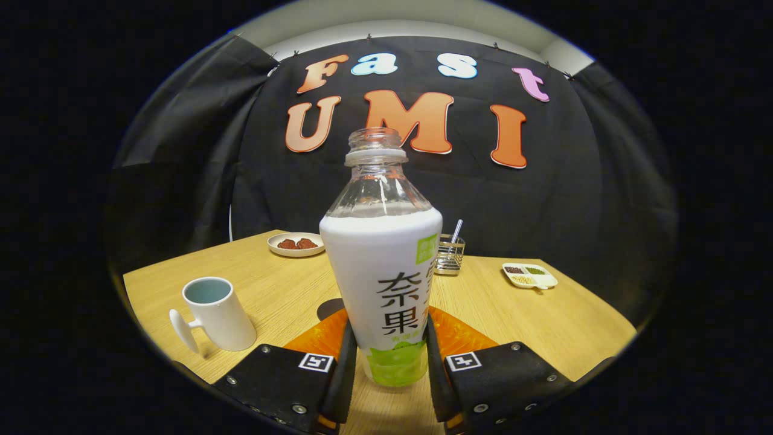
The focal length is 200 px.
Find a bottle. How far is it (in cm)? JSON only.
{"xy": [381, 266], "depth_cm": 7.5}
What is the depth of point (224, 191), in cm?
75.3
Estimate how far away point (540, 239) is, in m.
0.59
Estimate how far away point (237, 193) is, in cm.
81.2
